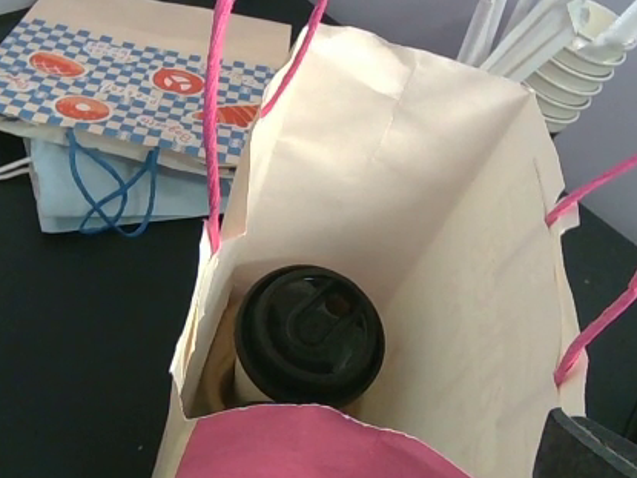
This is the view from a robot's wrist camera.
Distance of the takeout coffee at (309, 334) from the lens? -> The z-distance from the camera to the takeout coffee at (309, 334) is 13.5 inches.
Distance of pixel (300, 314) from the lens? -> The z-distance from the camera to pixel (300, 314) is 13.6 inches.
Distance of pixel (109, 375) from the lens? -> The z-distance from the camera to pixel (109, 375) is 16.3 inches.
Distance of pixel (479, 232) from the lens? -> The z-distance from the camera to pixel (479, 232) is 12.3 inches.
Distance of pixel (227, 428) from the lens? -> The z-distance from the camera to pixel (227, 428) is 5.9 inches.
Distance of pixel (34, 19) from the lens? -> The z-distance from the camera to pixel (34, 19) is 23.4 inches.
